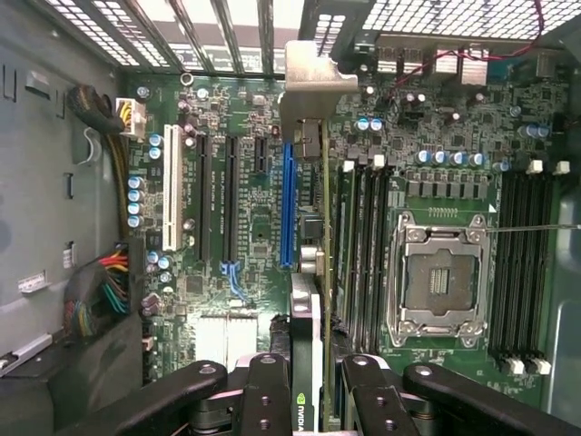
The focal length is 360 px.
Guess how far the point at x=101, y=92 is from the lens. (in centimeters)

22.9 centimeters

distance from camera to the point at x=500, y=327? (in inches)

10.8 inches

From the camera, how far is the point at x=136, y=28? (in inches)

7.3 inches

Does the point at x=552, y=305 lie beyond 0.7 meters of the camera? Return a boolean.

false

